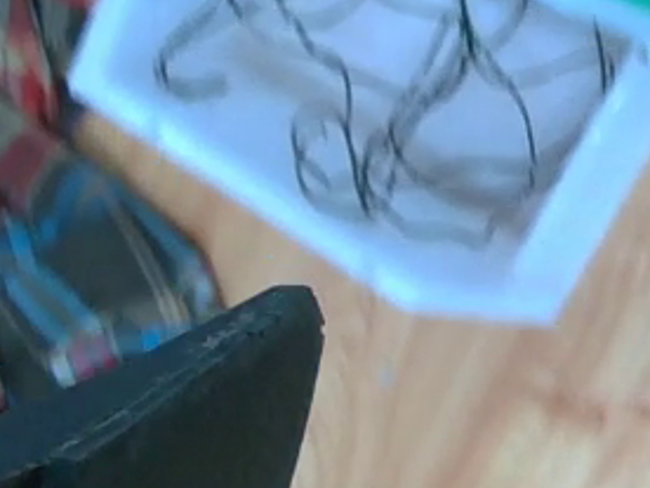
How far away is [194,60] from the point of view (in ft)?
1.273

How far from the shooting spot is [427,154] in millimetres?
397

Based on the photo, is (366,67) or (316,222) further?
(366,67)

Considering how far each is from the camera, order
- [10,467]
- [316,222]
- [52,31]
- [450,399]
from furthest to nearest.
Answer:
[52,31]
[450,399]
[316,222]
[10,467]

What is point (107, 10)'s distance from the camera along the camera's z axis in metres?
0.363

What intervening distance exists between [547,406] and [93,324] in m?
0.197

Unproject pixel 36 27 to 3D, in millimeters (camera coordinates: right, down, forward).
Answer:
(-113, -90, 460)

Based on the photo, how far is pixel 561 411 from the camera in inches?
16.03

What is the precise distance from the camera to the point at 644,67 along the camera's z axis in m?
0.314

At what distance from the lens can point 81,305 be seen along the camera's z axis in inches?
18.72

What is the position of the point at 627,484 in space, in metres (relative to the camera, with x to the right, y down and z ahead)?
(0.121, 0.098, 0.401)

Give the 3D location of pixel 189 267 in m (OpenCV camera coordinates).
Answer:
(-0.053, 0.009, 0.462)

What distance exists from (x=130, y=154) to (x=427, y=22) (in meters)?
0.154

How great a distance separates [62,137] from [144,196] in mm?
42

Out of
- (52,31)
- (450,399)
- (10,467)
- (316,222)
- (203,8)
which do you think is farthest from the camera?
(52,31)

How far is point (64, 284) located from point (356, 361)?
0.127m

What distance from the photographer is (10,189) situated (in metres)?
0.473

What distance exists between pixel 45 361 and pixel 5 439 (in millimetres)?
397

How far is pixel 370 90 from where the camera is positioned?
1.281ft

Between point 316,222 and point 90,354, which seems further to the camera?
point 90,354

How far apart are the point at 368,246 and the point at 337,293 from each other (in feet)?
0.339

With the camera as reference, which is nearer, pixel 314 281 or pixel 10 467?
pixel 10 467

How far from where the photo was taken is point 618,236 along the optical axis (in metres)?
0.377
